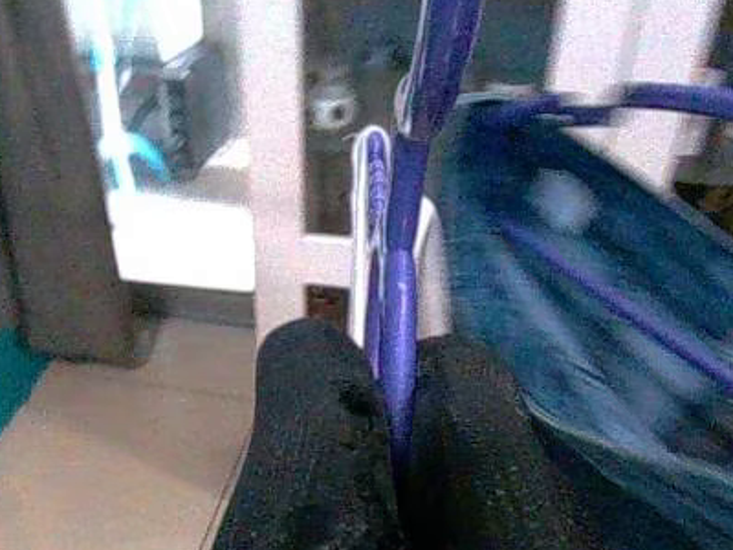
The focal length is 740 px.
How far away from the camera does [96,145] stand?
1.03 m

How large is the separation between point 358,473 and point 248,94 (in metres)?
0.66

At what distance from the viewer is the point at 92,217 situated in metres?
1.06

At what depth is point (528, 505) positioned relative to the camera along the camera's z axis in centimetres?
6.3

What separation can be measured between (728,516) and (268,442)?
0.09m

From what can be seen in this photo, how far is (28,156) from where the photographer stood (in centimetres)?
101.9

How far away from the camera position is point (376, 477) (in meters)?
0.07

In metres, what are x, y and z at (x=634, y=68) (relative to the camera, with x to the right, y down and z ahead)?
(0.218, -0.168, 0.617)

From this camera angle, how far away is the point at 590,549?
2.42 inches

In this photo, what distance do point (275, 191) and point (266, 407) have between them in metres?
0.67

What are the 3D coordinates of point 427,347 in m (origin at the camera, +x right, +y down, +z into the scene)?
(0.007, 0.009, 0.089)

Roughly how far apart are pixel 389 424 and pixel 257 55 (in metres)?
0.64

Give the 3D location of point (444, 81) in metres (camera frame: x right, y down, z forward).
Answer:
(0.008, -0.019, 0.074)

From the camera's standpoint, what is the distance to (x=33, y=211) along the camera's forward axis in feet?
3.48

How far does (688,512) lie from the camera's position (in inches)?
4.75

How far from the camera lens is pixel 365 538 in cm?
6.1
